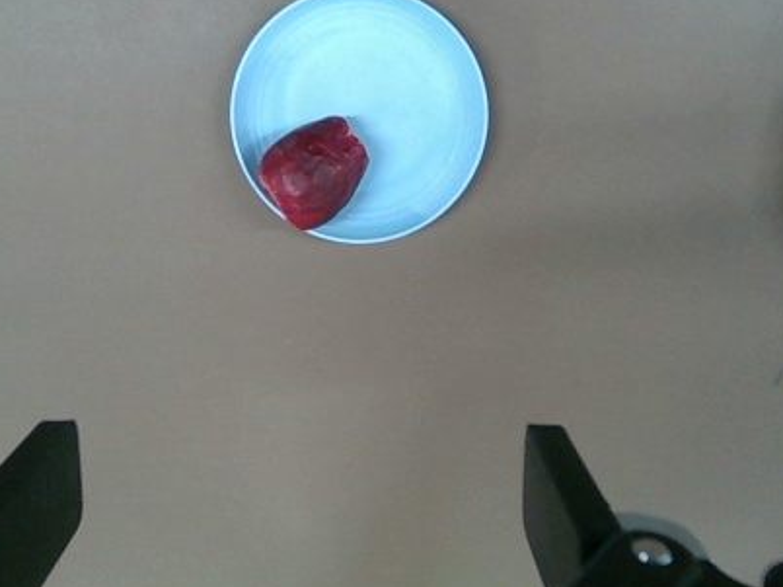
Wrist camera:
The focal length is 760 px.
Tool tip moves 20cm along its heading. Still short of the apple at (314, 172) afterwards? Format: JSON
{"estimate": true}

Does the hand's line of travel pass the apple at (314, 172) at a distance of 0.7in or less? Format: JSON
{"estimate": false}

